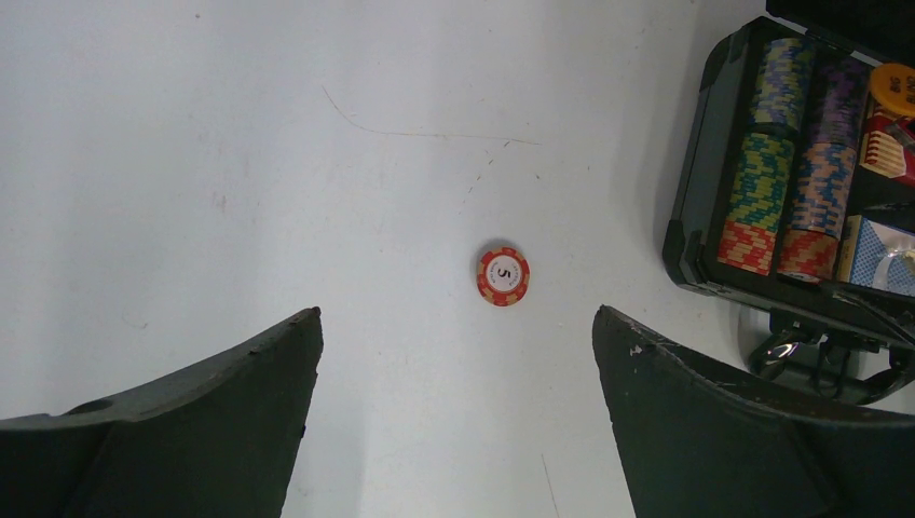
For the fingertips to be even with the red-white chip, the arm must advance 13.4cm.
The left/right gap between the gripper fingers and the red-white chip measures 3.3cm to the right.
